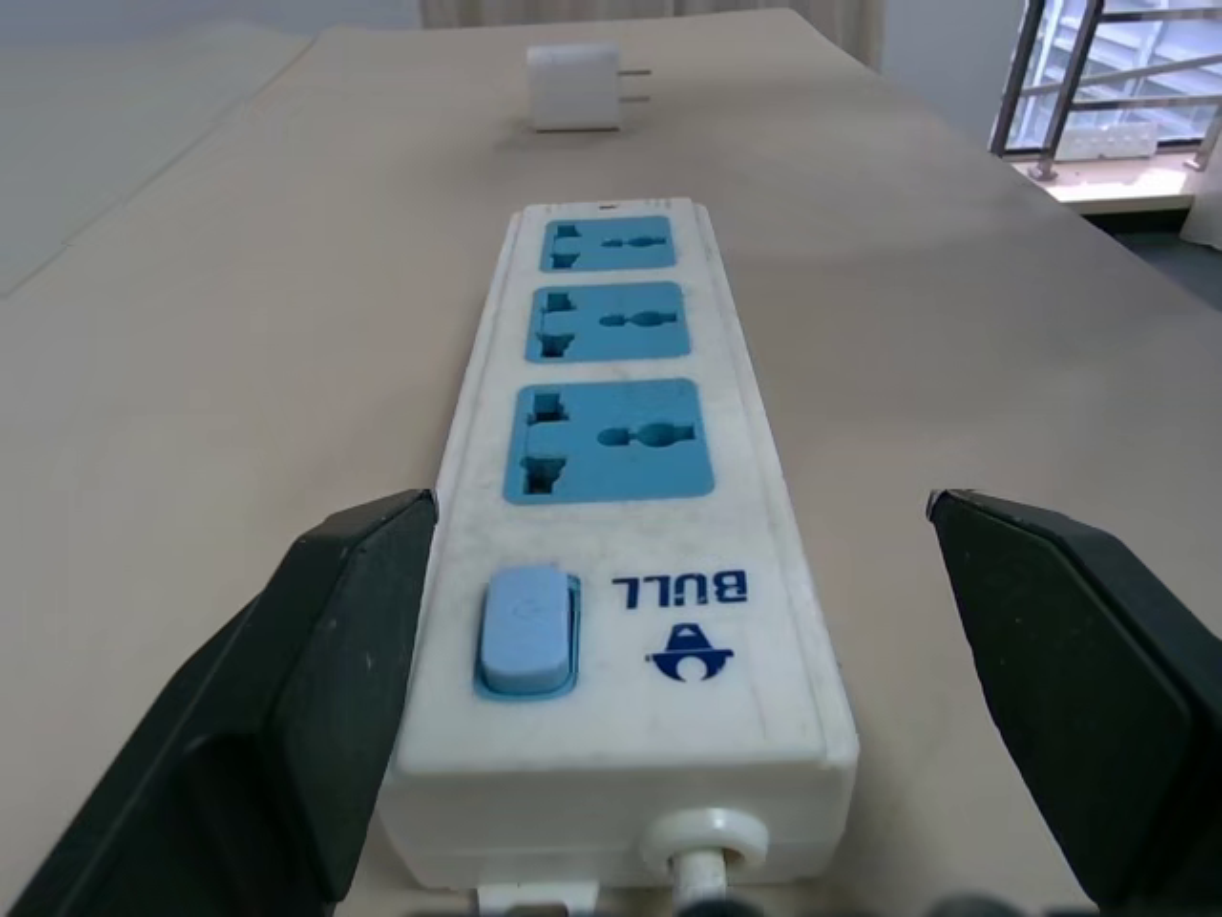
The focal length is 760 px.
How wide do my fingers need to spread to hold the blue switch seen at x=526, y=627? roughly 1.3 centimeters
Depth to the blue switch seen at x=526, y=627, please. roughly 9.6 centimeters
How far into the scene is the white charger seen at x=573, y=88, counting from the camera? roughly 36.9 centimeters
